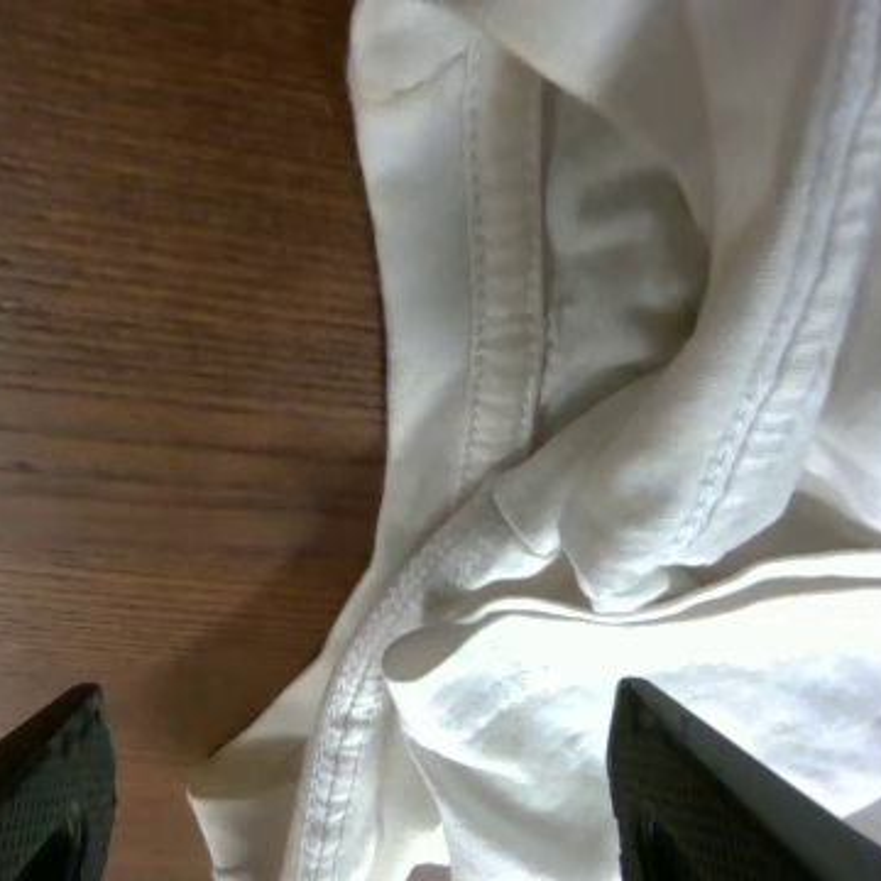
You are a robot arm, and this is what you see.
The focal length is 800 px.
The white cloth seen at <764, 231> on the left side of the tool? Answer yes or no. no
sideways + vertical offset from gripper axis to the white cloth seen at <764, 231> The gripper should go 1.6 inches to the right and 2.2 inches up.
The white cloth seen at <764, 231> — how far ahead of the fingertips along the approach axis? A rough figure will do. Estimated 1 centimeter.
